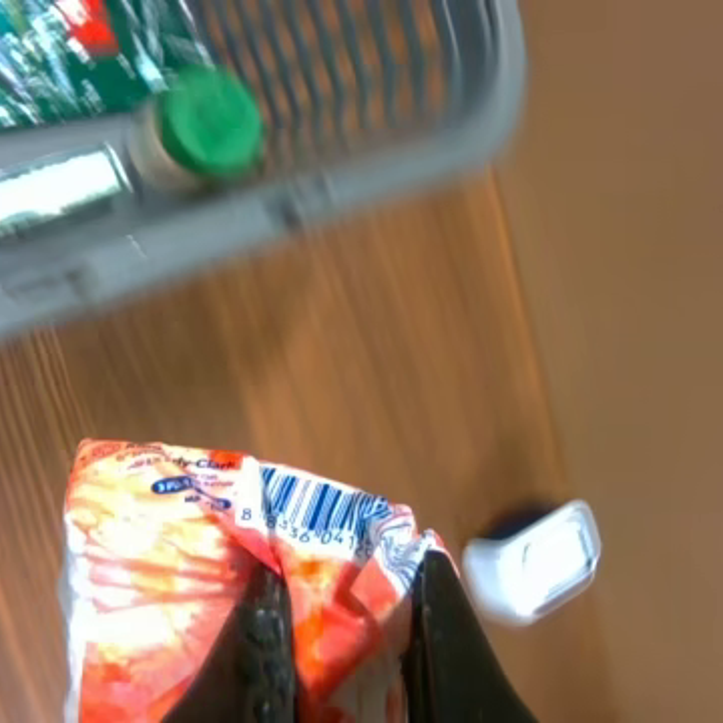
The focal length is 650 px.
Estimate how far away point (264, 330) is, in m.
0.570
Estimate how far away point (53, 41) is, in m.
0.423
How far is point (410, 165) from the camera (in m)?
0.303
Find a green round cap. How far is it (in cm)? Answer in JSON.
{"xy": [205, 107], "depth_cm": 41.3}
